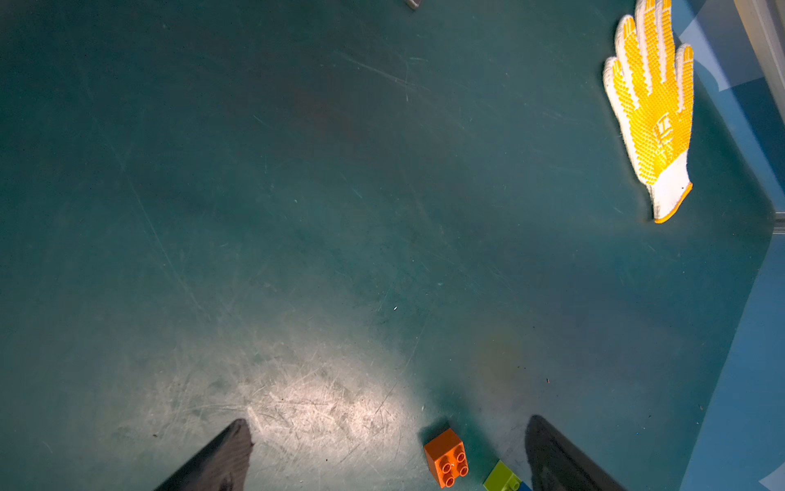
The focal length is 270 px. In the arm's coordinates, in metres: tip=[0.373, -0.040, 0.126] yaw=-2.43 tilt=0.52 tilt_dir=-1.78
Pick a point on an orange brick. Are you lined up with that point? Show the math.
Orange brick: pixel (445, 454)
Going straight down, the gripper lands at: (322, 309)
Offset right in the image: about 0.099 m
Offset up in the image: about -0.133 m
Image right, in the arm's axes = (cos(yaw), sin(yaw)) = (cos(-2.43), sin(-2.43)) = (-0.757, -0.653)
Image up, in the arm's axes = (-sin(yaw), cos(yaw)) = (0.653, -0.757)
Move = offset right * image right + offset up * image up = 0.099 * (-0.757, -0.653) + (-0.133) * (0.653, -0.757) = (-0.162, 0.036) m
Target = tip + move = (0.373, -0.040) + (-0.162, 0.036) = (0.211, -0.004) m
Length of the move = sqrt((-0.162)^2 + 0.036^2) = 0.166 m
Lined up (within 0.02 m)? 0.166 >= 0.02, so no
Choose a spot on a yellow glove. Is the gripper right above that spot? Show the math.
Yellow glove: pixel (650, 91)
Going straight down, the gripper lands at: (322, 309)
Offset right in the image: about 0.345 m
Offset up in the image: about 0.182 m
Image right, in the arm's axes = (cos(yaw), sin(yaw)) = (cos(-2.43), sin(-2.43)) = (-0.757, -0.653)
Image up, in the arm's axes = (-sin(yaw), cos(yaw)) = (0.653, -0.757)
Move = offset right * image right + offset up * image up = 0.345 * (-0.757, -0.653) + 0.182 * (0.653, -0.757) = (-0.142, -0.363) m
Target = tip + move = (0.373, -0.040) + (-0.142, -0.363) = (0.231, -0.403) m
Length of the move = sqrt((-0.142)^2 + (-0.363)^2) = 0.390 m
Lined up (within 0.02 m)? 0.390 >= 0.02, so no
